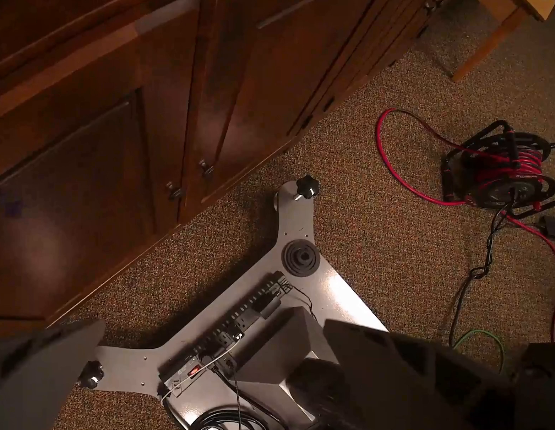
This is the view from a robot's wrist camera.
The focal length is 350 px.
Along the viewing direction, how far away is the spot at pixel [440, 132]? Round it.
The distance between the lens and the spot at pixel [440, 132] is 4ft.
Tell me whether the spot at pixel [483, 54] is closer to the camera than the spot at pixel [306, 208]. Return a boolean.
false
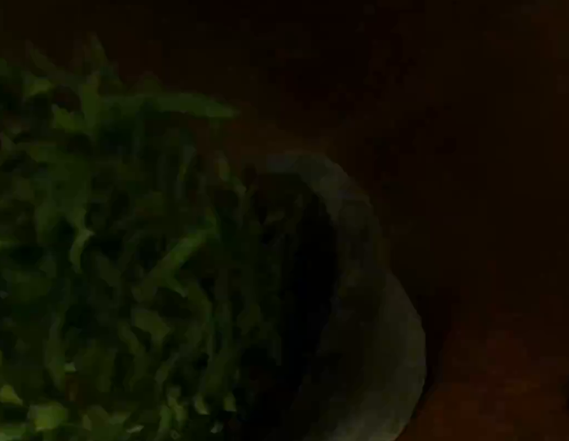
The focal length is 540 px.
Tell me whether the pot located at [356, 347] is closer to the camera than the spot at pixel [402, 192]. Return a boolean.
true
